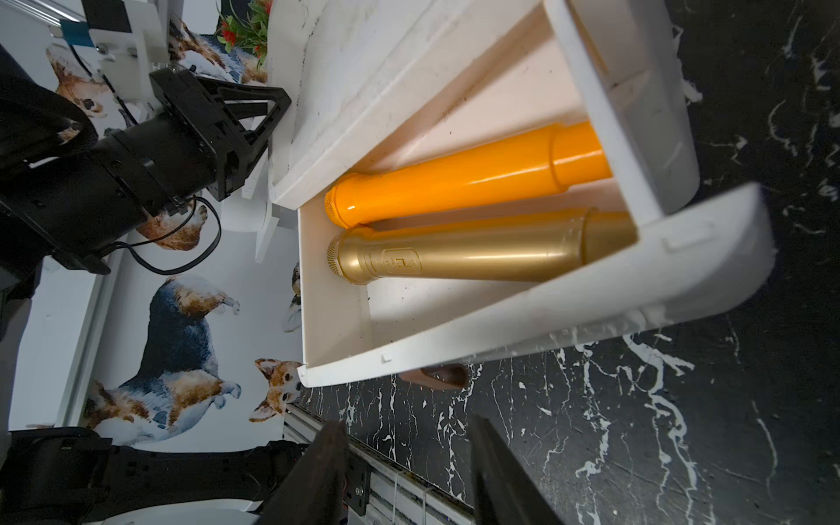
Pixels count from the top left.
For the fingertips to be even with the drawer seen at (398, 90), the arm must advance 97 mm.
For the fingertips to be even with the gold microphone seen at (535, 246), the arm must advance 62 mm.
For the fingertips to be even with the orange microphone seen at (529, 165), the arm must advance 88 mm.
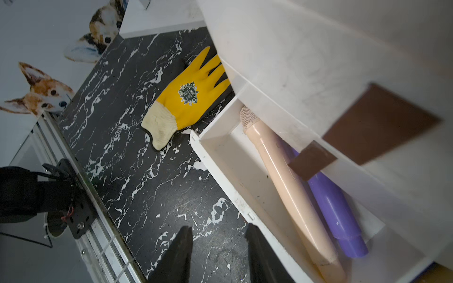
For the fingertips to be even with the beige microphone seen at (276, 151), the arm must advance 127 mm.
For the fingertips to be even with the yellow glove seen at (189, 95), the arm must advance 255 mm.
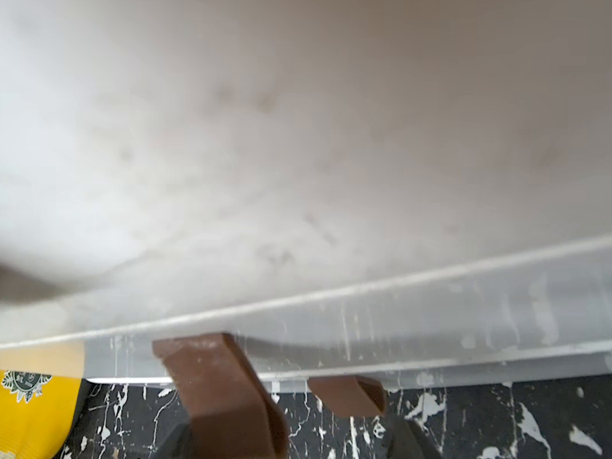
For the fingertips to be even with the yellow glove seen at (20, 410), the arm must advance 127 mm.
